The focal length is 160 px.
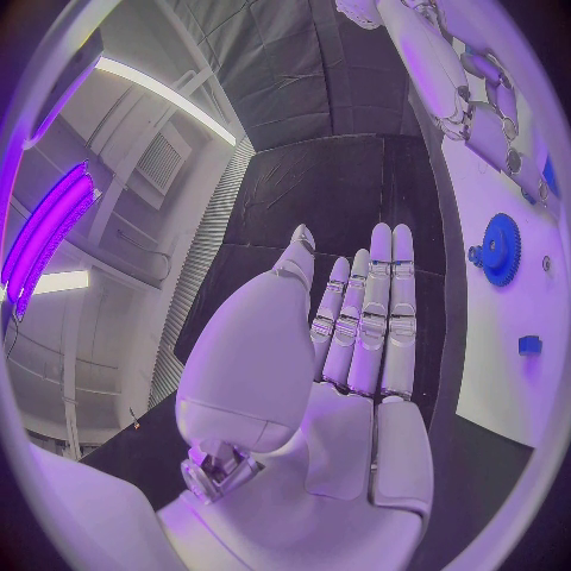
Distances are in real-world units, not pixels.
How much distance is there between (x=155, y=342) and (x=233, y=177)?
1372 mm

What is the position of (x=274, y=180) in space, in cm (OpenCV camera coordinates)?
(-9.7, -58.3, 102.5)

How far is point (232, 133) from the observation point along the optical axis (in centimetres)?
165.4

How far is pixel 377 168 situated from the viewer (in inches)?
28.76

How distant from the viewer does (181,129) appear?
4.597 ft

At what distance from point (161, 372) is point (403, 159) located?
2040 millimetres

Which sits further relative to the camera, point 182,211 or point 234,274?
point 182,211

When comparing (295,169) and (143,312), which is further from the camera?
(143,312)

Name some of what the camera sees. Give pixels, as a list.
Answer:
- blue gear [500, 249]

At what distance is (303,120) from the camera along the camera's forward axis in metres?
0.900

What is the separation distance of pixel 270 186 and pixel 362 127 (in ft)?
2.301

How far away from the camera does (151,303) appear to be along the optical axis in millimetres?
1220

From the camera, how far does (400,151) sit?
69.9 centimetres

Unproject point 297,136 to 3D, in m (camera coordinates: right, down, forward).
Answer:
(0.072, -0.893, 1.012)

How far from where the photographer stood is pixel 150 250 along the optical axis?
1366 mm

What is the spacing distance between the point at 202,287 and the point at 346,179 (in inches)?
41.01

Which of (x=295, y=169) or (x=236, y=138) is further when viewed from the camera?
(x=236, y=138)

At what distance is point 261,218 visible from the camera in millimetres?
974
